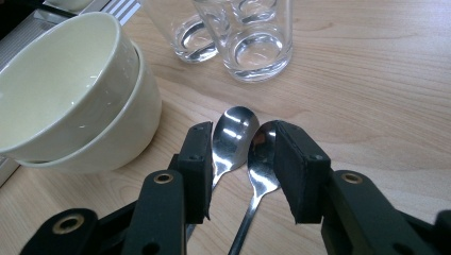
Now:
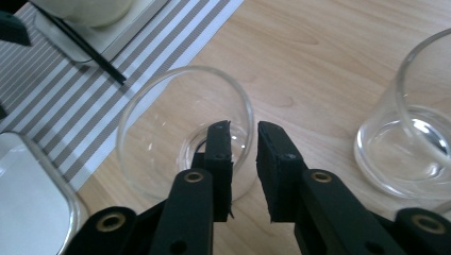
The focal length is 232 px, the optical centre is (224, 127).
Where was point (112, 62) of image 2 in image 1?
hidden
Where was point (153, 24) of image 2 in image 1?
[115, 0]
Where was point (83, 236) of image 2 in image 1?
on the gripper
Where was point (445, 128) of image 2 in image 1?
out of view
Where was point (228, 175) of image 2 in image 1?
on the gripper
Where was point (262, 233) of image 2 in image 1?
[177, 71]
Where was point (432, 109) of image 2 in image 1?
out of view
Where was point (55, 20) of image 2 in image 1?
[47, 6]
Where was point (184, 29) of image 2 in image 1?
out of view
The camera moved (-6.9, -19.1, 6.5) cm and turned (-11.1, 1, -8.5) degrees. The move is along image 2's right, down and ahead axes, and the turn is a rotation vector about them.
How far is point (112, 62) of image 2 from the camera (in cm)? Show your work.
Match in image 1: hidden, so can't triangulate
Estimated depth: about 26.2 cm
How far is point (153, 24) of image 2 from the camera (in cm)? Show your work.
Match in image 1: (115, 0)
Lens distortion: small
Corrected for the turn = (115, 0) rotated by (11.1, -1, 8.5) degrees = (120, -86)
Disparity in y = -86 - 24 = -110 px
Pixels from centre = -86 - 127 = -213 px
Depth = (focal length * move down - pixels from centre * move ahead) / disparity = (232 * (-19.1) - (-213) * 6.5) / (-110) = (-4431.2 - (-1384.5)) / (-110) = -3046.7 / (-110) = 27.7 cm
